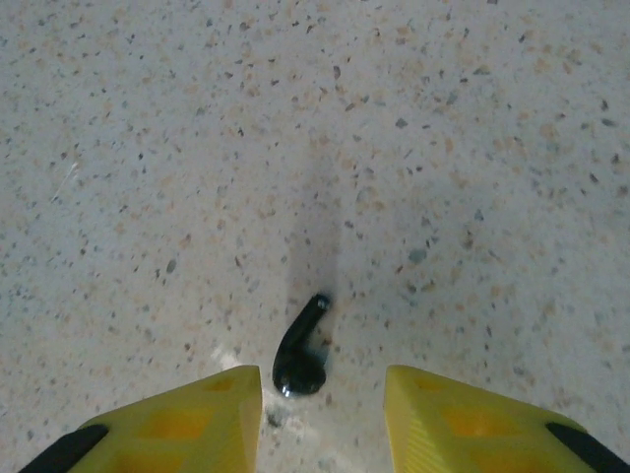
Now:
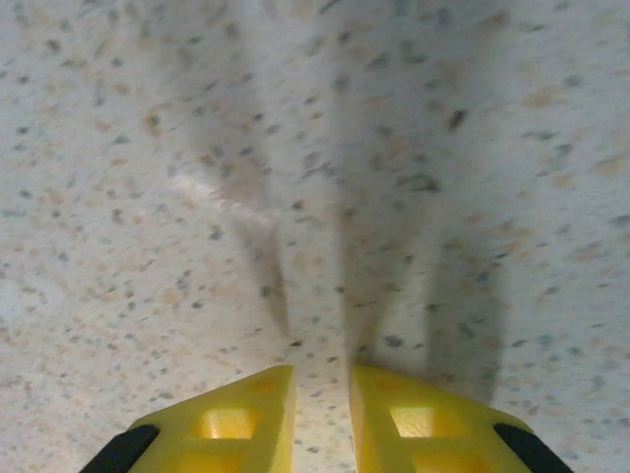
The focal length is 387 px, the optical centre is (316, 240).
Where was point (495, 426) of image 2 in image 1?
on the gripper
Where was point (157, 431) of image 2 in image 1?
on the gripper
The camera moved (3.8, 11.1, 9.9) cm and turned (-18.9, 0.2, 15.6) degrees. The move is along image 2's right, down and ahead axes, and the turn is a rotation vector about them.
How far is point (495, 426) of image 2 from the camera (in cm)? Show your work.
Same point in image 1: it moves with the camera, so can't triangulate
Depth: about 6.2 cm
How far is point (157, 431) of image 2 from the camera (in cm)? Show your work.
Same point in image 1: it moves with the camera, so can't triangulate
Depth: about 6.2 cm
